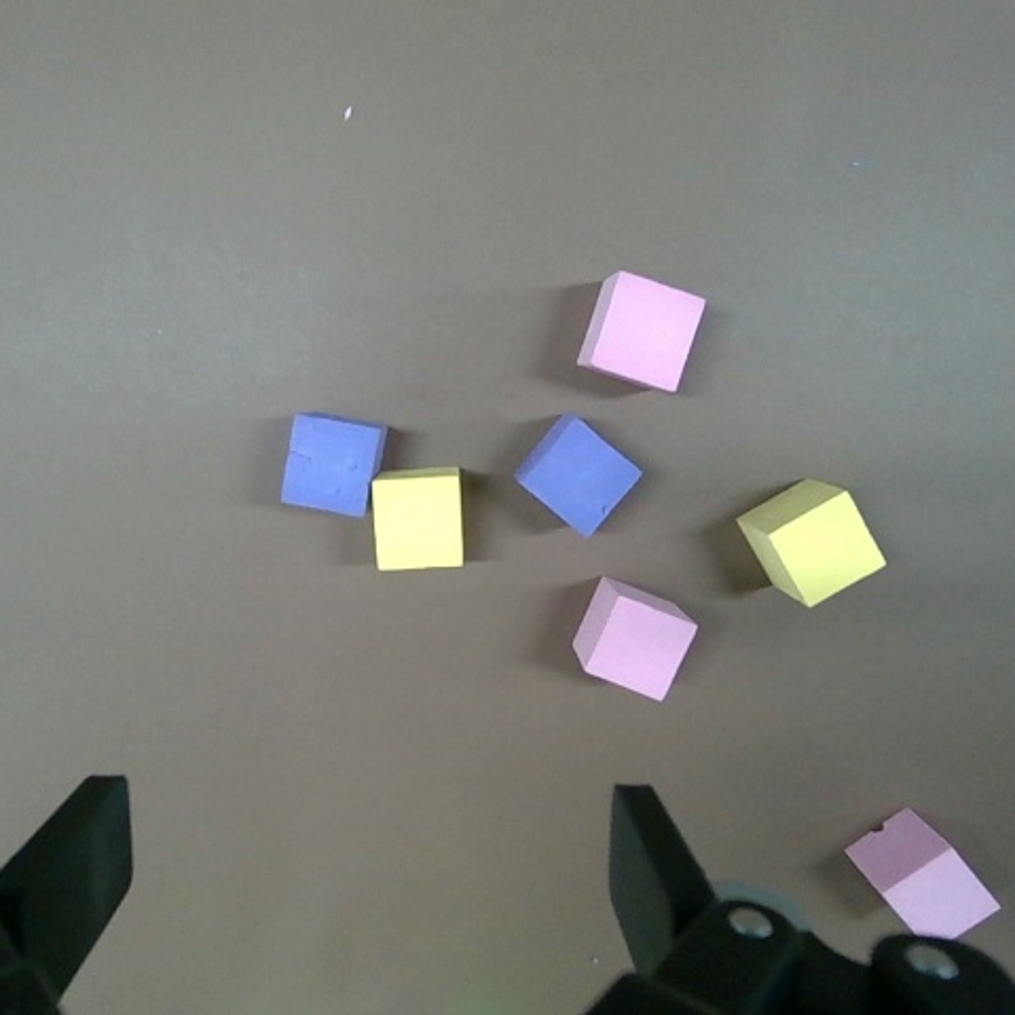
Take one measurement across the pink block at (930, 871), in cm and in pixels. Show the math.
True size ≈ 6.0 cm
Edges: (890, 906), (955, 851)
Size in pixels = √((955 − 890)² + (906 − 851)²) = 85 px
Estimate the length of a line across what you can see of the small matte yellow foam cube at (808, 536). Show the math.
True size ≈ 7.8 cm
Edges: (784, 493), (839, 590)
Size in pixels = √((839 − 784)² + (590 − 493)²) = 112 px
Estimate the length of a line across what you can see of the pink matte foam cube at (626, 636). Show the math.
True size ≈ 7.3 cm
Edges: (585, 618), (682, 660)
Size in pixels = √((682 − 585)² + (660 − 618)²) = 106 px
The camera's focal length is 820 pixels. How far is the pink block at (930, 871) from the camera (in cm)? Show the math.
Depth = focal length × true size ÷ size in pixels = 820 × 6.0 ÷ 85 = 57.9 cm
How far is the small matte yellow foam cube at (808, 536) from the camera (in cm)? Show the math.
Depth = focal length × true size ÷ size in pixels = 820 × 7.8 ÷ 112 = 57.1 cm
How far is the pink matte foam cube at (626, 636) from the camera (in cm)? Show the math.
Depth = focal length × true size ÷ size in pixels = 820 × 7.3 ÷ 106 = 56.5 cm
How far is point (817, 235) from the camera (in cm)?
57.8
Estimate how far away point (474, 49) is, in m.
0.568
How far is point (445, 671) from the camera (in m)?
0.638
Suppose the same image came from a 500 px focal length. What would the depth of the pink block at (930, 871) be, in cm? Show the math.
Depth = focal length × true size ÷ size in pixels = 500 × 6.0 ÷ 85 = 35.3 cm
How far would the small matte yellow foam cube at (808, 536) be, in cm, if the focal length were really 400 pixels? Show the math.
Depth = focal length × true size ÷ size in pixels = 400 × 7.8 ÷ 112 = 27.9 cm
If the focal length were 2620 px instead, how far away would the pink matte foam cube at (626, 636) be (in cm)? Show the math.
Depth = focal length × true size ÷ size in pixels = 2620 × 7.3 ÷ 106 = 180.4 cm
